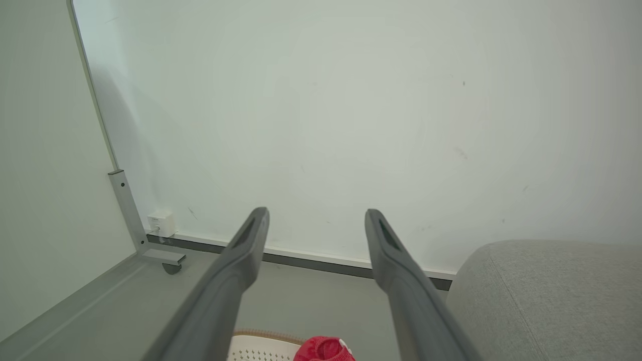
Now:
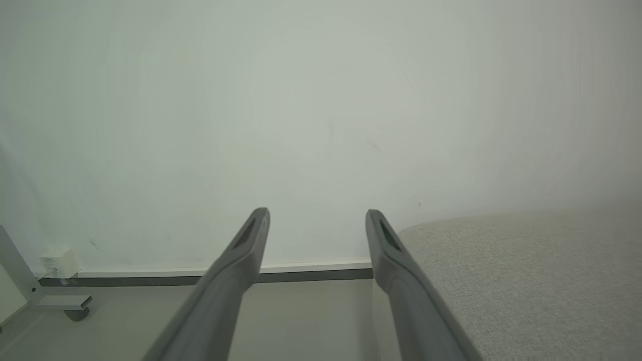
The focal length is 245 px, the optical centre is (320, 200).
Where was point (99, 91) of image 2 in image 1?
[220, 83]
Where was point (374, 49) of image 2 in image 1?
[481, 59]
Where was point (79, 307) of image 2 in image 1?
[176, 262]
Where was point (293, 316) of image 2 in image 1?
[356, 308]
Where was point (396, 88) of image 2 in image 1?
[499, 100]
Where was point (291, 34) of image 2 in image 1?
[398, 41]
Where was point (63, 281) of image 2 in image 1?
[161, 239]
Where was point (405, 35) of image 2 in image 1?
[517, 47]
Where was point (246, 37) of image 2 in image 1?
[355, 43]
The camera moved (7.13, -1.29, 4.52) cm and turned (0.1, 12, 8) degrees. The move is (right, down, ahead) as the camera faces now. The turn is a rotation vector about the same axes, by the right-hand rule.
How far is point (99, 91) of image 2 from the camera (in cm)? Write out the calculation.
Match in image 1: (220, 83)
Lens distortion: too large to triangulate
Depth by eye ~ 57.4 cm
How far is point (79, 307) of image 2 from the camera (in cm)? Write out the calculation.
Match in image 1: (176, 262)
Lens distortion: too large to triangulate
Depth by eye ~ 66.2 cm
